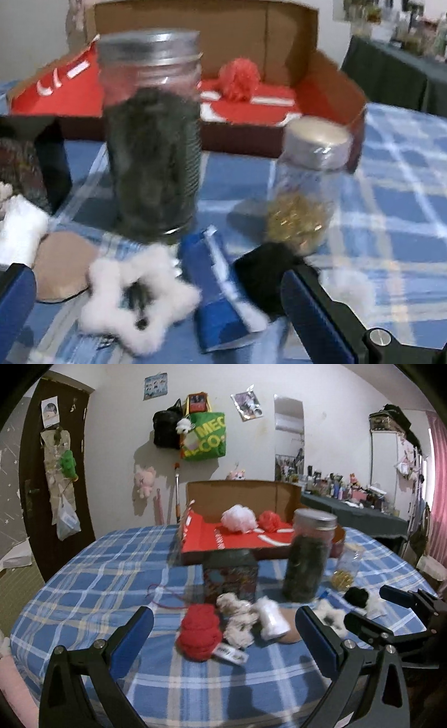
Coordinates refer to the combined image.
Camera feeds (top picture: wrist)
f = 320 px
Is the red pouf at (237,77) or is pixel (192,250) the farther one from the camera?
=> the red pouf at (237,77)
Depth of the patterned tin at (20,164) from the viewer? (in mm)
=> roughly 190 mm
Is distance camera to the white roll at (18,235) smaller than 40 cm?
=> yes
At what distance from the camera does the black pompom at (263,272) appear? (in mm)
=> roughly 158 mm
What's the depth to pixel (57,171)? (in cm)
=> roughly 21.7 cm
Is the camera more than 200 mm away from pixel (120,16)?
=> yes
